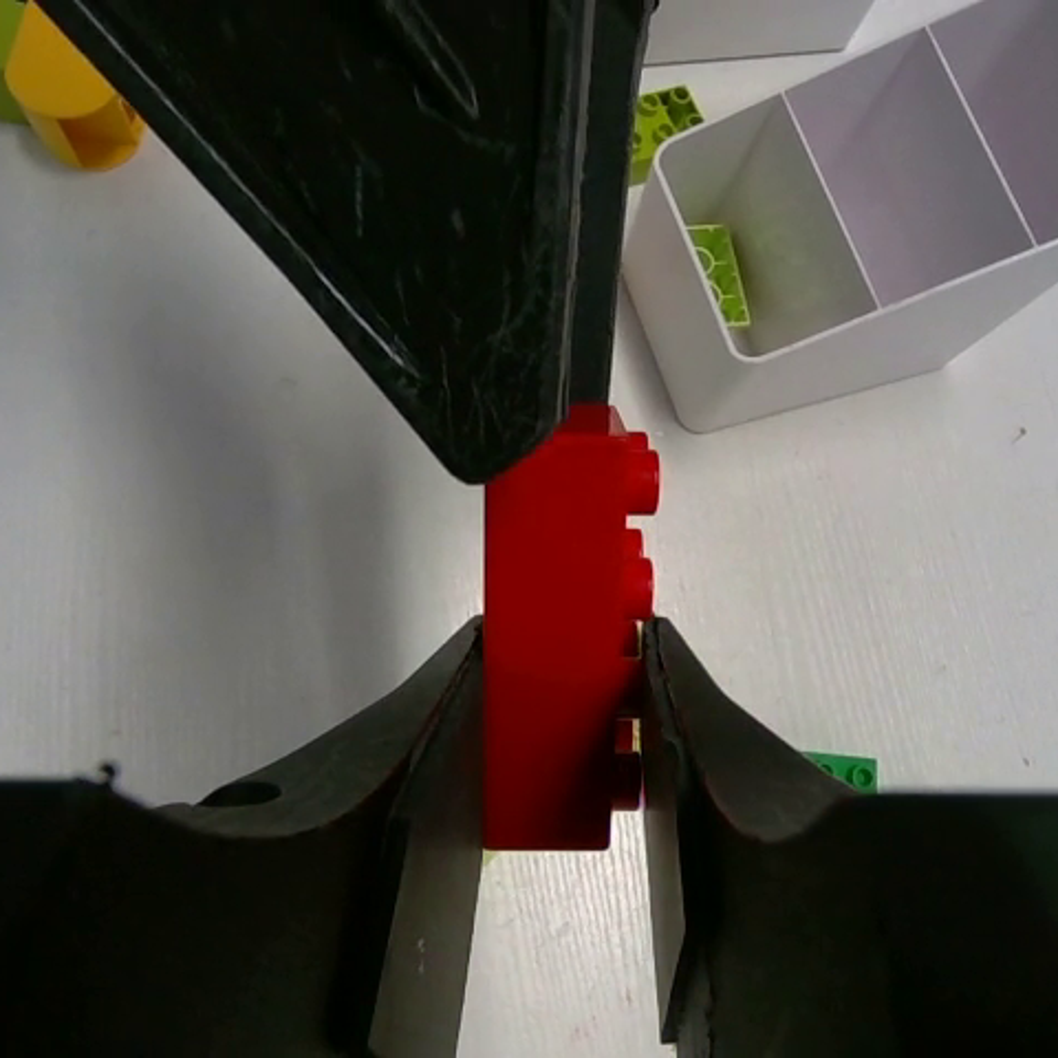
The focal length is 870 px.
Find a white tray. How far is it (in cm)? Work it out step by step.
Pixel: (827, 375)
Edges: (833, 70), (961, 351)
Span in the image = sqrt((961 - 833)^2 + (351 - 70)^2) = 309 px
Physical span ≈ 12.7 cm
Distance = focal length * physical span / span in the image = 870 * 12.7 / 309 = 35.8 cm
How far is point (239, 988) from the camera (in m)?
0.05
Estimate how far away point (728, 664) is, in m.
0.35
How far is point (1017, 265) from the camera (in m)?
0.29
